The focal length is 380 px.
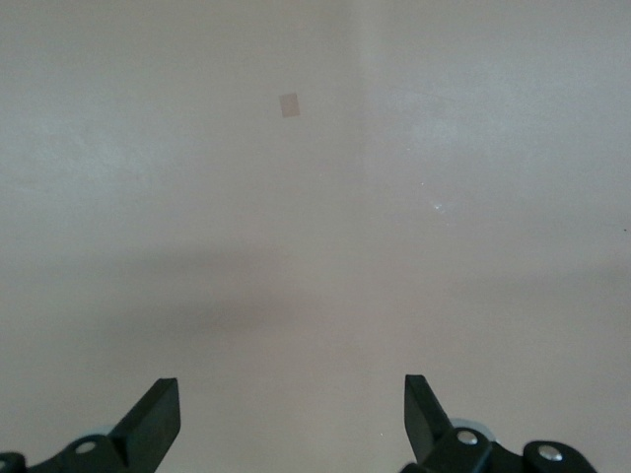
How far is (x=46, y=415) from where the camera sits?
0.596 m

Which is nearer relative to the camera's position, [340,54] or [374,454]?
[340,54]

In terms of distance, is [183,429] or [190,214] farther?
[183,429]

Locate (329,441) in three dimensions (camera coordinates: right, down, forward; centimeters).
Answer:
(1.8, 31.7, 59.9)

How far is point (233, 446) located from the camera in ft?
1.979

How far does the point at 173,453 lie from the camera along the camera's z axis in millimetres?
607

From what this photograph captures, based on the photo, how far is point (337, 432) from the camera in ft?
1.953

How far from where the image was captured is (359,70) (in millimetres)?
502

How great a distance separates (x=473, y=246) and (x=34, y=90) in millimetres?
641

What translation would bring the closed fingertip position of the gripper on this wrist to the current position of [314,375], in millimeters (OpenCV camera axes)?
(3, 143, 415)

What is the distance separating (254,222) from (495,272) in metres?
0.351

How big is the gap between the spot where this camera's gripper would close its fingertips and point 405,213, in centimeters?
40.5

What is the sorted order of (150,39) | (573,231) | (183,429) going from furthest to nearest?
(183,429), (573,231), (150,39)

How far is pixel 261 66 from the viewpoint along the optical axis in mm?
502

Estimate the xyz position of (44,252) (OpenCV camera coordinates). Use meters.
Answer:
(-0.398, 0.017, 0.551)

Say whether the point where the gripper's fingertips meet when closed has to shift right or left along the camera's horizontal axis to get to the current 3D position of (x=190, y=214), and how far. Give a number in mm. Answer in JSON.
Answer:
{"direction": "left", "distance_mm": 170}

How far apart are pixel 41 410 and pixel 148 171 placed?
1.372 ft

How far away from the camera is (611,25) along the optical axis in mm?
488

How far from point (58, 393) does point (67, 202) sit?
301 mm

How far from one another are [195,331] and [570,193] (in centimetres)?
57.1

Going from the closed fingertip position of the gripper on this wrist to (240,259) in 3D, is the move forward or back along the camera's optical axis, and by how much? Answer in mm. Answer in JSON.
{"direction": "forward", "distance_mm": 384}

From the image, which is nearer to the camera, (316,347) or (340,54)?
(340,54)

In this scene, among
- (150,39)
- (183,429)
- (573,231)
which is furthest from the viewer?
(183,429)

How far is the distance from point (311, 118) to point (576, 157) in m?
0.365

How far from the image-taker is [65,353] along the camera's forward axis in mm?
578

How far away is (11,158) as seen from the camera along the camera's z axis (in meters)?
0.528

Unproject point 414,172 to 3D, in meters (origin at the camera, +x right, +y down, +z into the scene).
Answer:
(0.132, -0.093, 0.524)
